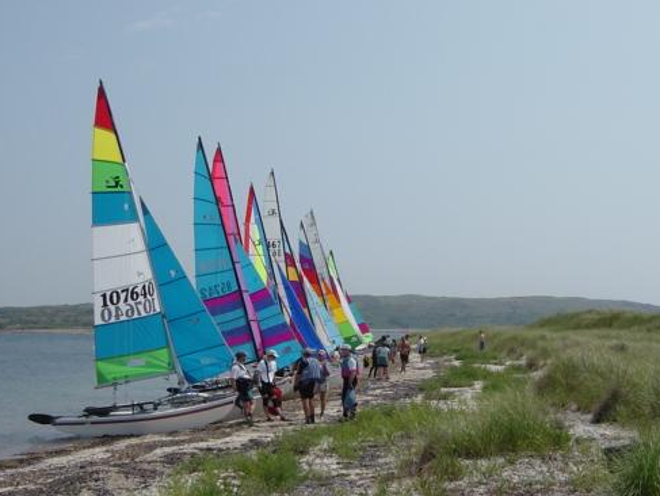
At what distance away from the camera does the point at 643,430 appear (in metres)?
9.68

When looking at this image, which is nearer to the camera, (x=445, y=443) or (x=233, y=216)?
(x=445, y=443)

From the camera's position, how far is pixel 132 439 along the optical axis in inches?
639

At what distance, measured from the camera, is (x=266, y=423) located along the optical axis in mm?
16929

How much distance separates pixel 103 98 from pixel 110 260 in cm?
362

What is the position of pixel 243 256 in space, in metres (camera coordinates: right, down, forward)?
(-2.61, 0.27, 23.41)

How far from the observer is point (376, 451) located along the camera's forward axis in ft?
36.9

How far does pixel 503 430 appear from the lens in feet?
32.4

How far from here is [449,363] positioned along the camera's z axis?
36100 millimetres

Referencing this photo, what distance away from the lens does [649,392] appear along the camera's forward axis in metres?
11.4

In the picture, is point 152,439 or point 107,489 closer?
point 107,489

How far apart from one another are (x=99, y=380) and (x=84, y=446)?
1.50 meters

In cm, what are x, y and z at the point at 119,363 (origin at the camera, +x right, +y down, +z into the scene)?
(-465, 257, 1722)

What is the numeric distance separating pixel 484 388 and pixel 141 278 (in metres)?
8.40

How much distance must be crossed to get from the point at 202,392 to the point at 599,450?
1235cm

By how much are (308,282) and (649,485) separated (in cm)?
2802

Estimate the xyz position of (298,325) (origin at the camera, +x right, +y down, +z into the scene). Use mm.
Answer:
(-1083, 2720, 26957)

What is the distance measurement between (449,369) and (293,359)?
23.5 ft

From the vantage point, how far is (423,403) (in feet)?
52.5

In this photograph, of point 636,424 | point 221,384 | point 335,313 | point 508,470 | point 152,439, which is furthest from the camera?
point 335,313

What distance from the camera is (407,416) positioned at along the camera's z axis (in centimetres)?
1294

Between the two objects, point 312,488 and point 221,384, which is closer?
point 312,488

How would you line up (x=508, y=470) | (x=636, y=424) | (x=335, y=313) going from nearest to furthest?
(x=508, y=470) < (x=636, y=424) < (x=335, y=313)
